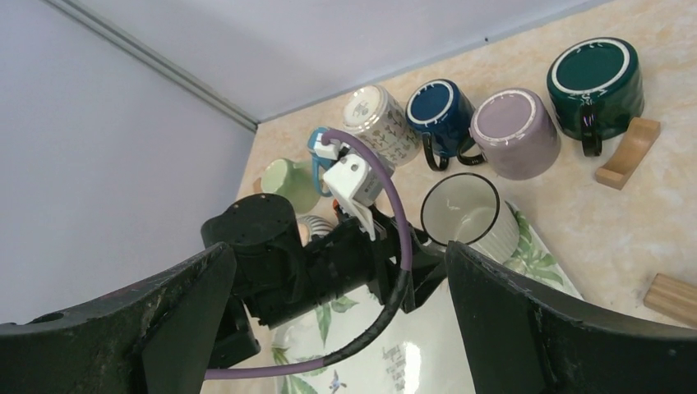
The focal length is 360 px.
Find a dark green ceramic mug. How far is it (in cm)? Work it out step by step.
Location: (593, 75)
Edge pixels: (563, 51), (628, 123)
Apparent size = √((628 - 563)² + (123 - 51)²) = 97 px
True size ≈ 10.7 cm
Distance from the camera = focal length · true size / apparent size = 360 · 10.7 / 97 = 39.7 cm
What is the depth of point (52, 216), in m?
0.652
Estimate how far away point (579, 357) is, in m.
0.064
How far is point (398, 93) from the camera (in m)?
0.670
